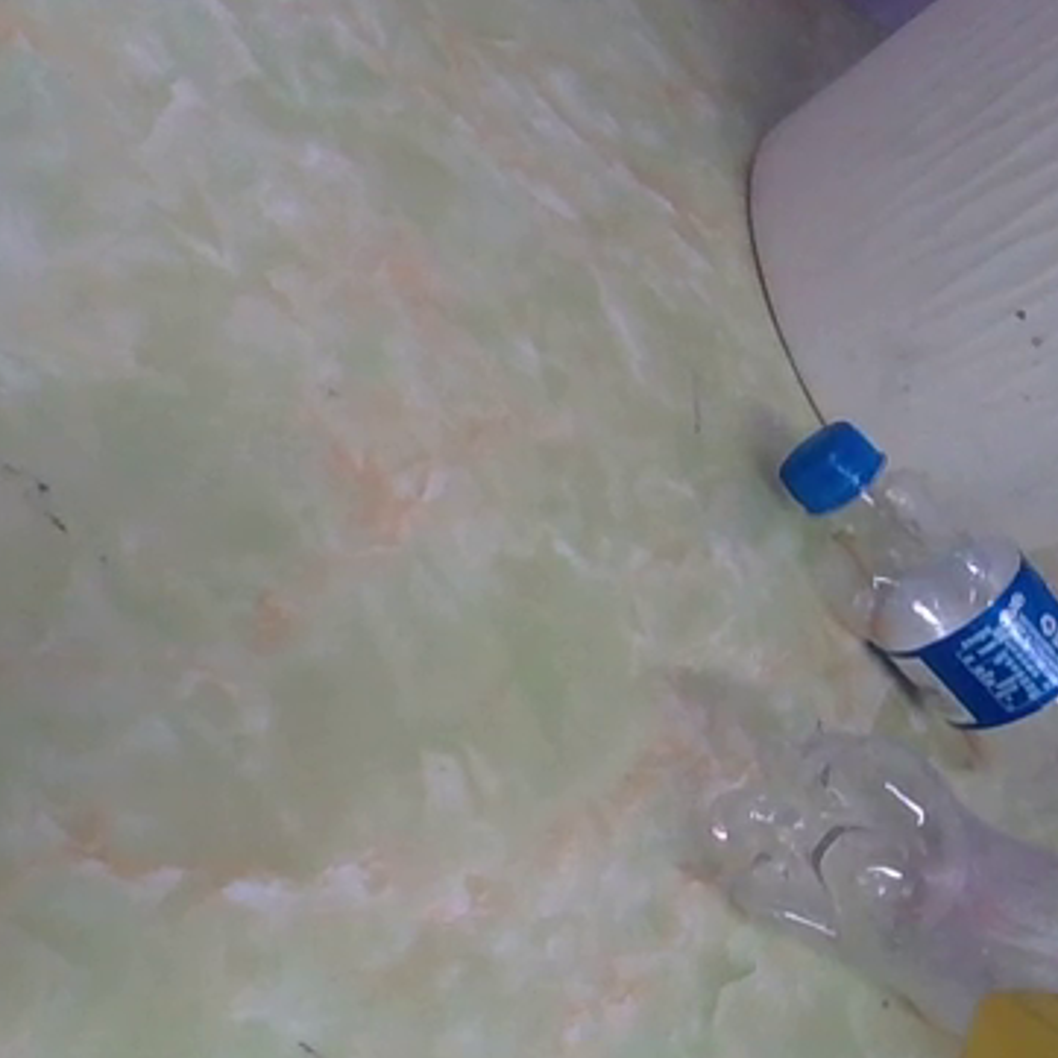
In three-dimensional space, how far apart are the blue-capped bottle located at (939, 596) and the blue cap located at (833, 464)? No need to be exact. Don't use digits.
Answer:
Six centimetres
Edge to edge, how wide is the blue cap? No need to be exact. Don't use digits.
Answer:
Three centimetres
